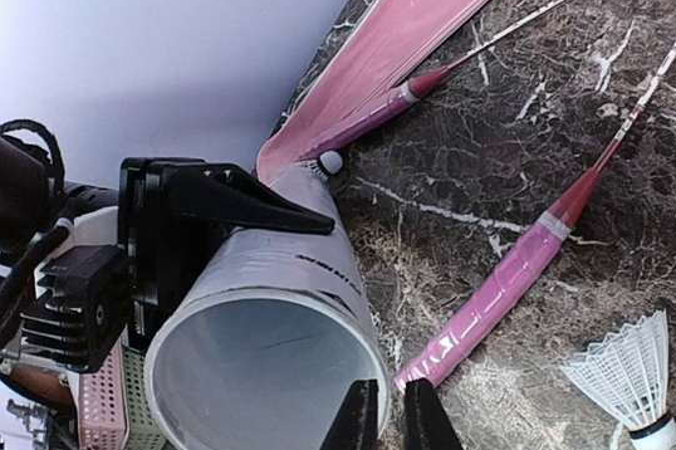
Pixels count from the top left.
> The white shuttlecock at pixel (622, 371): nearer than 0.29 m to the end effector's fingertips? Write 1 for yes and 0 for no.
1
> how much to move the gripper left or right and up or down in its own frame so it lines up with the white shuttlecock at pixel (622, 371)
right by 0.115 m / down by 0.075 m
